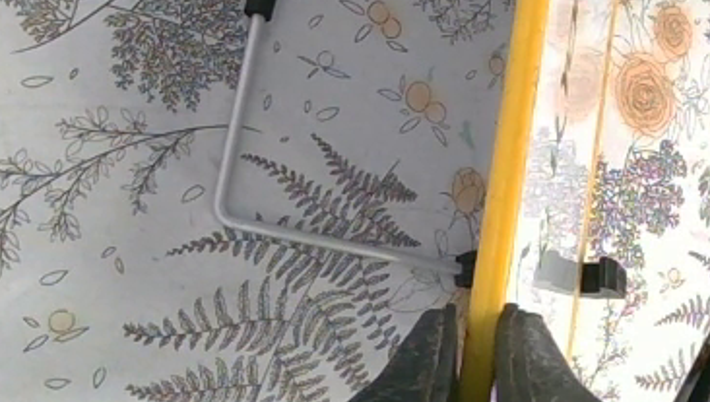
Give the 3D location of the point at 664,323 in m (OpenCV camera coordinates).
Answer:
(0.153, 0.060, 0.392)

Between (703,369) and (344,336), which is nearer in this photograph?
(344,336)

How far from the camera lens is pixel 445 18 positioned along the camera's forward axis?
35.4 cm

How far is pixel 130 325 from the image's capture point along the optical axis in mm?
292

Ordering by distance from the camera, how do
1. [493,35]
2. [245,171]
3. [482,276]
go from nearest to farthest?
[482,276]
[245,171]
[493,35]

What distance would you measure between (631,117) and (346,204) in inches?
6.25

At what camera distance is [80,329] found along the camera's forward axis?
28.5 centimetres

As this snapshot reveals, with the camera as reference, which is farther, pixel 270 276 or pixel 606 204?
pixel 606 204

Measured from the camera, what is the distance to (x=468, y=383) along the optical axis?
133 mm

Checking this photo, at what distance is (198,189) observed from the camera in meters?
0.305

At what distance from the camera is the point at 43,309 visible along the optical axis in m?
0.282

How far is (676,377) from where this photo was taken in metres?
0.392

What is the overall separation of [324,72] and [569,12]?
158mm

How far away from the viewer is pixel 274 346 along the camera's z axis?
31.1 cm

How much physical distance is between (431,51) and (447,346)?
0.241 metres

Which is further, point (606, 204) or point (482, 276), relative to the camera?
point (606, 204)

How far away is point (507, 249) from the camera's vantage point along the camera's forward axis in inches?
5.52

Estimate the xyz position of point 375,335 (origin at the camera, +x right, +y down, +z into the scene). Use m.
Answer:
(0.009, 0.052, 0.327)

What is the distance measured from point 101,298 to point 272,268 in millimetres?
58

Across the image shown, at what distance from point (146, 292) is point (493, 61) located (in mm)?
173

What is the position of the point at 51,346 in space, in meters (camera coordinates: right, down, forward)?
(-0.094, 0.046, 0.281)

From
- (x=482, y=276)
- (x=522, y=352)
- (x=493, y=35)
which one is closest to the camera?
(x=522, y=352)

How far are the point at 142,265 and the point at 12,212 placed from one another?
1.65 inches
